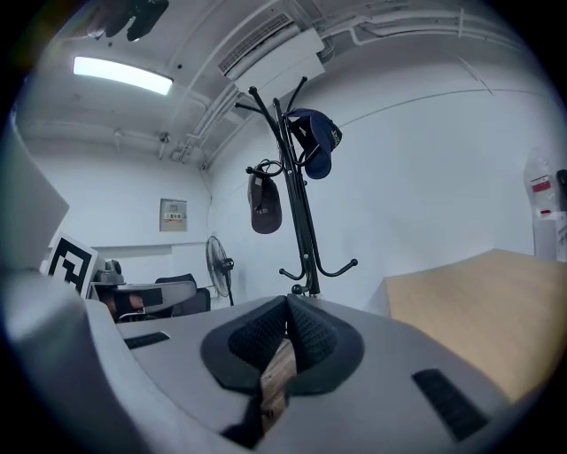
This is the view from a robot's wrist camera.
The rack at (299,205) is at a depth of 0.38 m.
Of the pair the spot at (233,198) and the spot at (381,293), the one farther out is the spot at (233,198).
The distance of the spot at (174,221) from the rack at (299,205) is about 2.49 m.
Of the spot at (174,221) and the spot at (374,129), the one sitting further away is the spot at (174,221).
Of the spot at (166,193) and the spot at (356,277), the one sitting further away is the spot at (166,193).
